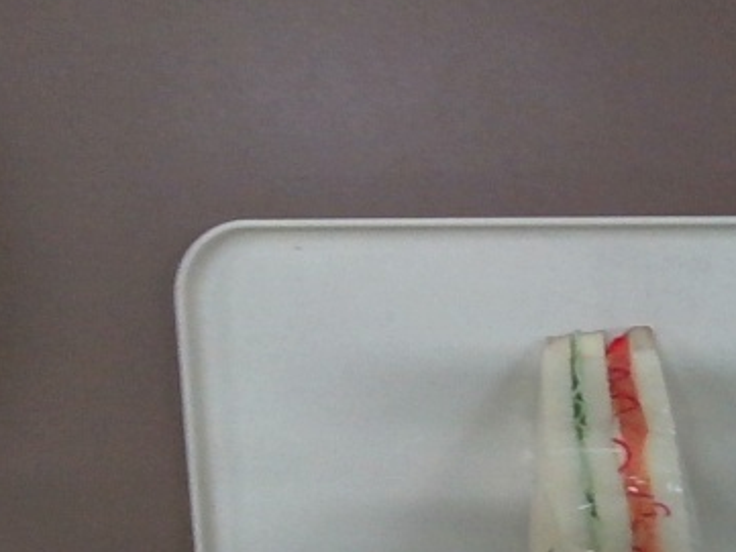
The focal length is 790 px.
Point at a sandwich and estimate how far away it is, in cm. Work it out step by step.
Position in the image: (608, 504)
Edges: (531, 513), (692, 513)
Apparent size = 692 - 531 = 161 px
Real size: about 6.1 cm
Depth = focal length * real size / apparent size = 790 * 6.1 / 161 = 29.9 cm
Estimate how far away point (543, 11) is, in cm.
32.2
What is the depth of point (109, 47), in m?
0.333
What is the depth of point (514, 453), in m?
0.357
